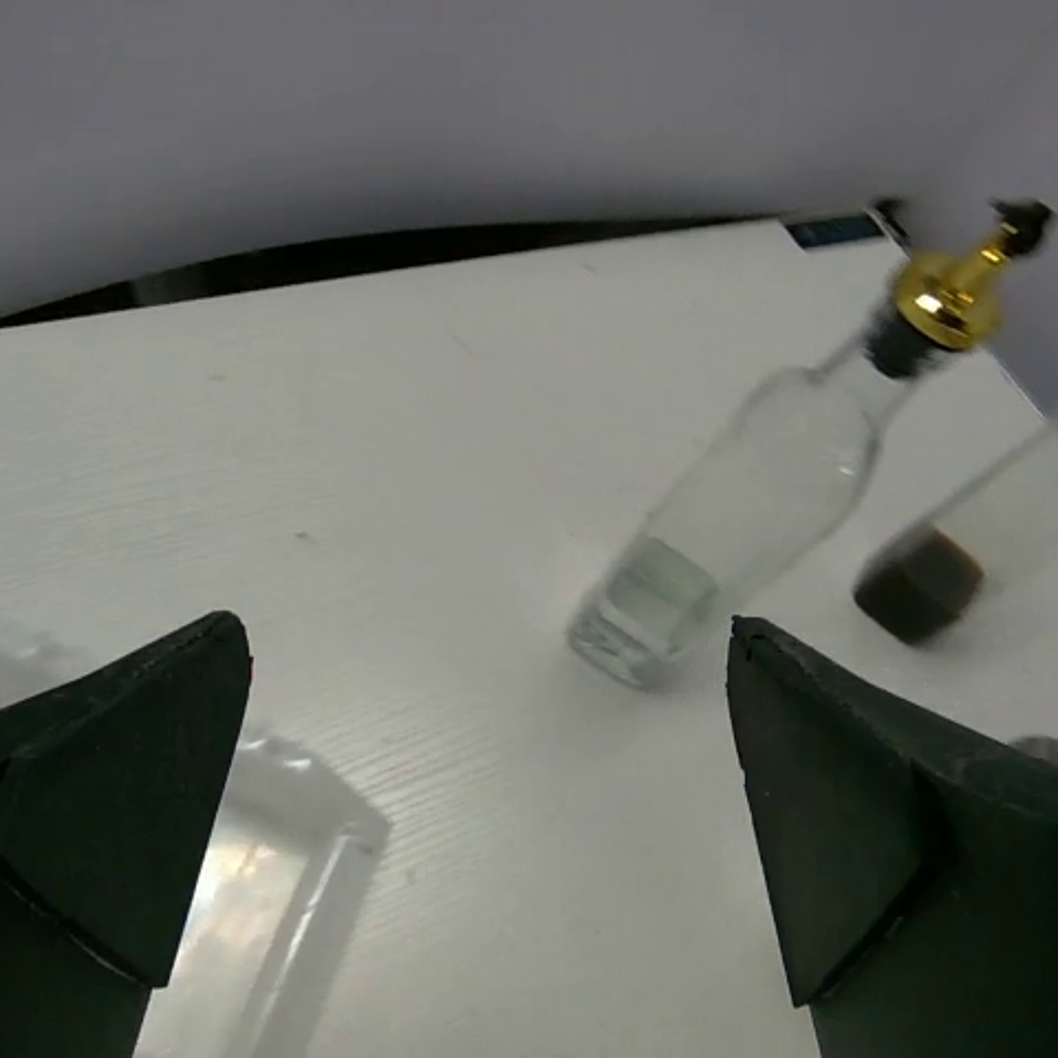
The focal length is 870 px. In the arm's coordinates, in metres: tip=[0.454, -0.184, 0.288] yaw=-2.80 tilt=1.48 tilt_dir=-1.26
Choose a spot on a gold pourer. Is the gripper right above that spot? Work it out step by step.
Gold pourer: pixel (944, 296)
Where the gripper would land: (318, 913)
Offset right in the picture ≈ 0.138 m
Offset up in the picture ≈ 0.134 m
Picture right, in the arm's axes = (cos(yaw), sin(yaw)) = (cos(-2.80), sin(-2.80)) = (-0.942, -0.335)
Picture up, in the arm's axes = (-sin(yaw), cos(yaw)) = (0.335, -0.942)
Move = offset right · picture right + offset up · picture up = 0.138 · (-0.942, -0.335) + 0.134 · (0.335, -0.942) = (-0.085, -0.172) m
Target = tip + move = (0.454, -0.184) + (-0.085, -0.172) = (0.369, -0.356) m
Length of the move = √((-0.085)² + (-0.172)²) = 0.192 m
Lined up (within 0.02 m)? 0.192 ≥ 0.02, so no
